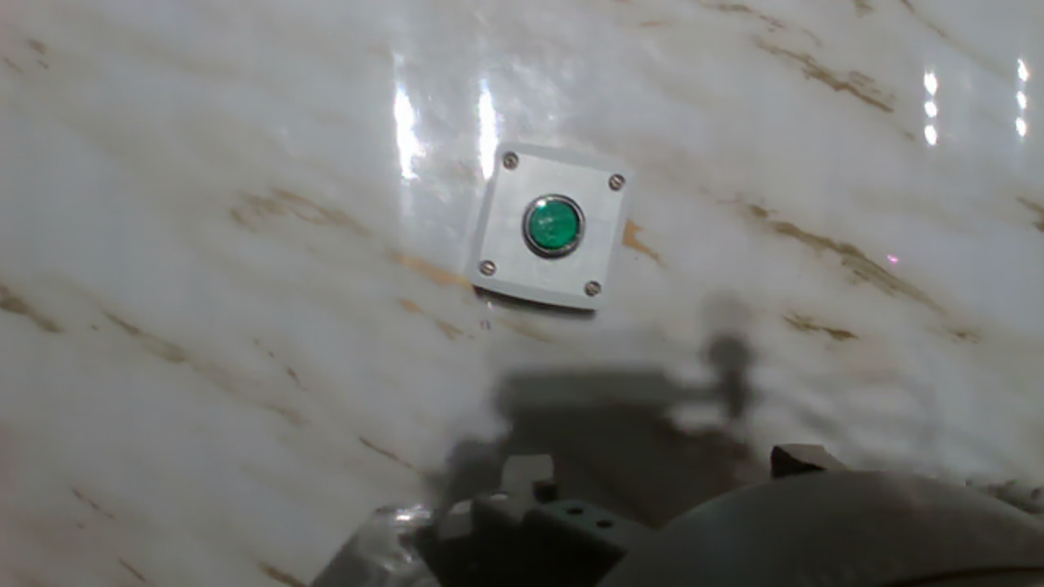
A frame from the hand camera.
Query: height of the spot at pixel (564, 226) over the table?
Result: 3.2 inches.
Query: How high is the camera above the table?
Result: 16.8 inches.
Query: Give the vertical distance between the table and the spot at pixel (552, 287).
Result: 2.9 inches.
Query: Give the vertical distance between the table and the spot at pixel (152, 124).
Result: 0.0 inches.
